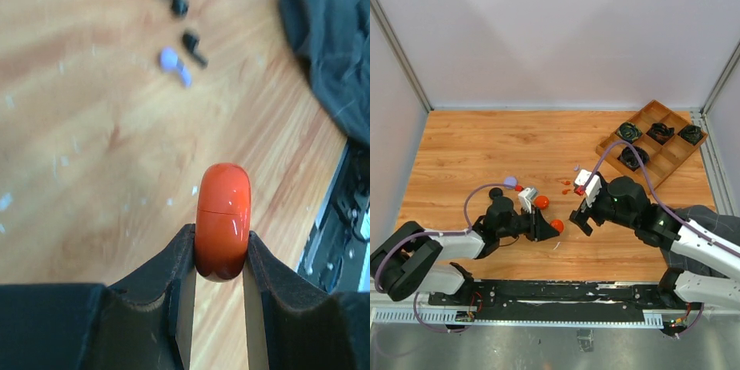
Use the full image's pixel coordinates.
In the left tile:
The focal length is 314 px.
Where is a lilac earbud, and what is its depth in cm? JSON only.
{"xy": [175, 65], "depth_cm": 24.1}
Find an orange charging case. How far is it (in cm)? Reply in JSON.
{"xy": [222, 220], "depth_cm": 10.8}
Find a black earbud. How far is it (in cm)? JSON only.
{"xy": [194, 48], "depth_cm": 27.0}
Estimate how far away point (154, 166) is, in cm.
22.3
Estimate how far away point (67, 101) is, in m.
0.19
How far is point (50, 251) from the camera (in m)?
0.17
